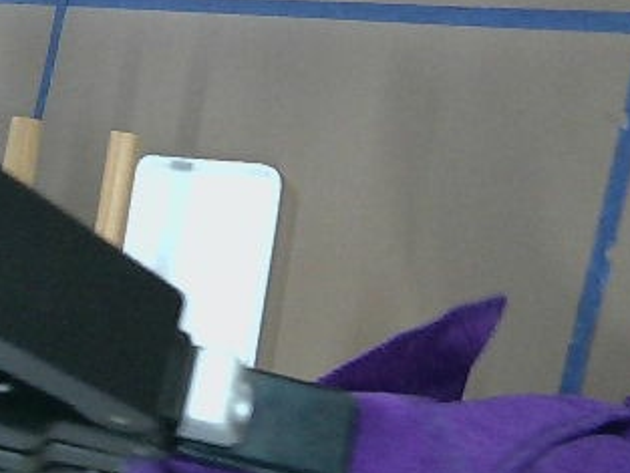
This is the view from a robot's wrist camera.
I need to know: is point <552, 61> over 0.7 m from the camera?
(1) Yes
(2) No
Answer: 2
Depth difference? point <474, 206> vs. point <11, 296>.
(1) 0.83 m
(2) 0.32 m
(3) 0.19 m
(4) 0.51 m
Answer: 2
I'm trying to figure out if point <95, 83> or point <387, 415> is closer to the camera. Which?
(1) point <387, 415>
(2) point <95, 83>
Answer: 1
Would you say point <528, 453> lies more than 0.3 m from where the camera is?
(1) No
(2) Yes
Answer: 1
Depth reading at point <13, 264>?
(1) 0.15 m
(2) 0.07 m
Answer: 1
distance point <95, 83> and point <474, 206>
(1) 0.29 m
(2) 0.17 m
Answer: 1
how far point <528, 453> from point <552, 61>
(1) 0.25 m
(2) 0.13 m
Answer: 1
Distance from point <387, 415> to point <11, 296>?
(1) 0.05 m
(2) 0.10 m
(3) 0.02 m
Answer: 2
